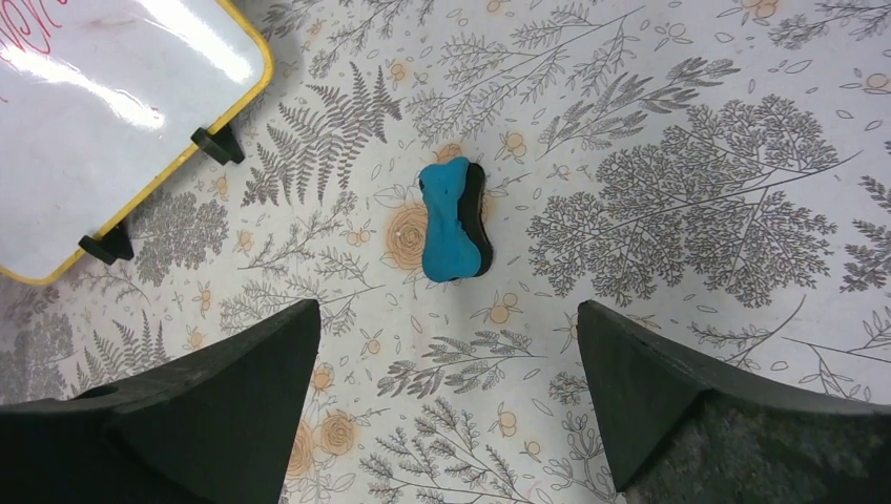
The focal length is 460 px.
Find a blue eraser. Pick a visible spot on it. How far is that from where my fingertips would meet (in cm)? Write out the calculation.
Where the fingertips would meet: pixel (446, 310), depth ~ 14.9 cm
Blue eraser: pixel (452, 219), depth ~ 26.6 cm
Forward = object depth - fingertip depth = 26.6 - 14.9 = 11.7 cm
Right of the fingertips ~ 0.2 cm
Down from the fingertips ~ -3.9 cm
Straight-line distance = sqrt(forward**2 + right**2 + down**2) = sqrt(11.7**2 + 0.2**2 + (-3.9)**2) = 12.3 cm
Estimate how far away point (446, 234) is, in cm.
26.7
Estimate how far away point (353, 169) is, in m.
0.329
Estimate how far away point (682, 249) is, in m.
0.235
